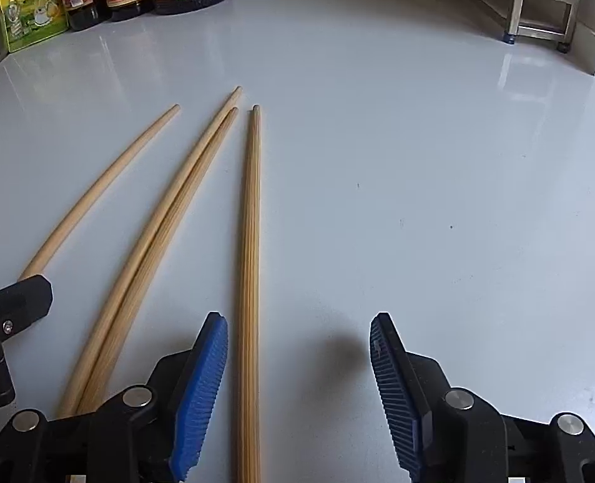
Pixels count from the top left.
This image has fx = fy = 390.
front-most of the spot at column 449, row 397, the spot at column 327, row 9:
spot at column 449, row 397
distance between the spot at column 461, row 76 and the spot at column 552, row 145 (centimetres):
9.0
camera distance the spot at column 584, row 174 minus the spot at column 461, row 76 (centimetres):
-6.9
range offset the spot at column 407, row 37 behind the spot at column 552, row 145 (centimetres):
10.0
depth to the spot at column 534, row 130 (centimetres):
20.5
